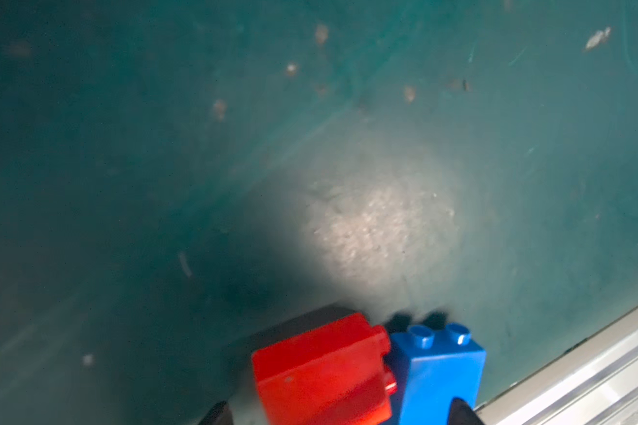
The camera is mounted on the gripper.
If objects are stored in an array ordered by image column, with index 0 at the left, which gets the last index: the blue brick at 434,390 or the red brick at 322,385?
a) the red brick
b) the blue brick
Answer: b)
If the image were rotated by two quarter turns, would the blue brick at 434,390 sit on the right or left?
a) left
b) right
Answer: a)
